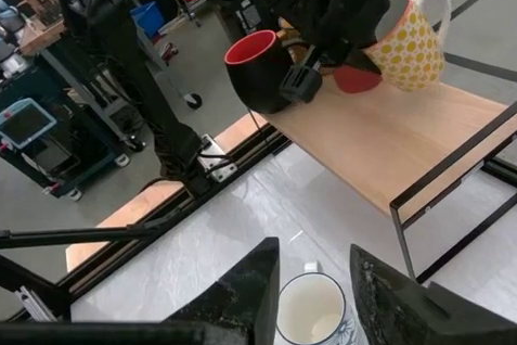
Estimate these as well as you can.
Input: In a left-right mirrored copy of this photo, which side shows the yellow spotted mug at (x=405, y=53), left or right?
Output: left
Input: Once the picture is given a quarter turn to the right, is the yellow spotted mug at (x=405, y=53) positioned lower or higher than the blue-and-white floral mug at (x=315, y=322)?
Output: lower
